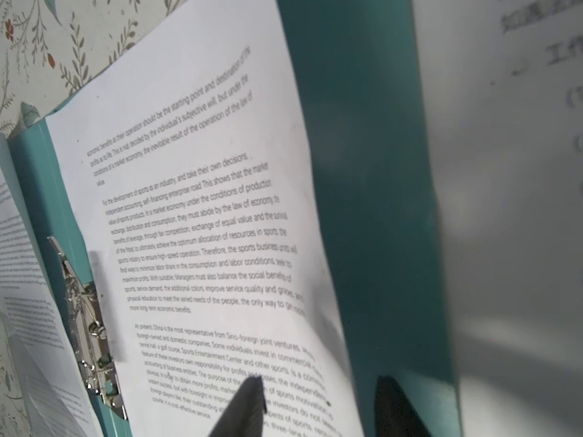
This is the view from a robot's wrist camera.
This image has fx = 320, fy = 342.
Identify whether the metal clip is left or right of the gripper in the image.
left
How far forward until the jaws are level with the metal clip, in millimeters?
86
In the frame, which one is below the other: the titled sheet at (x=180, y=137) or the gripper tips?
the gripper tips
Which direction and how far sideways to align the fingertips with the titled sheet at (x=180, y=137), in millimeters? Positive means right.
-57
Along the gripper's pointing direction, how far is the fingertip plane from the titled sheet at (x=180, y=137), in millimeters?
76
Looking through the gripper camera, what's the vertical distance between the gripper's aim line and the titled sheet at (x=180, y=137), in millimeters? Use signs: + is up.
+51
